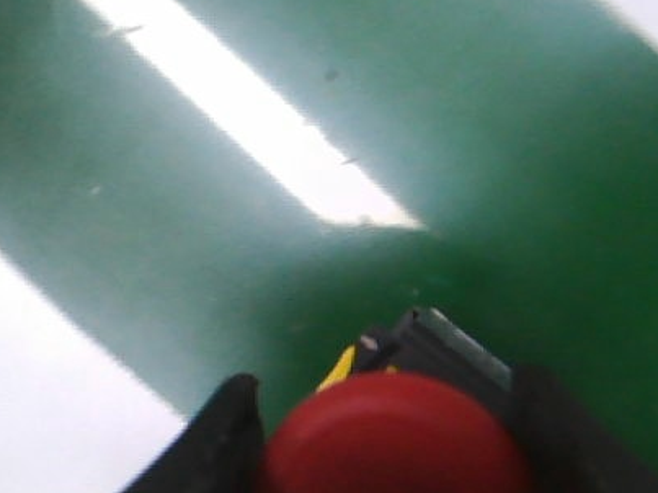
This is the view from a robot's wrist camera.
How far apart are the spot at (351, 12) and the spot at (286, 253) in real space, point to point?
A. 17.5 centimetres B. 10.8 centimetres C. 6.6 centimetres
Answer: C
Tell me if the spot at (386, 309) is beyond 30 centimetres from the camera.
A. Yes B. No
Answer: B
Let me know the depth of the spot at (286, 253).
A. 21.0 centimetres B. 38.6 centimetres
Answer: A
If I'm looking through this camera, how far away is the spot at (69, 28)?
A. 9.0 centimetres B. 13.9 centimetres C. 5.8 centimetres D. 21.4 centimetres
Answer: D
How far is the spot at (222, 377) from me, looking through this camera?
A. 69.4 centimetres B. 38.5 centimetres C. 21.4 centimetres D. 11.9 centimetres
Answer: C
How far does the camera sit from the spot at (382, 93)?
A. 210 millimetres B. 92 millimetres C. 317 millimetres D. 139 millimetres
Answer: A
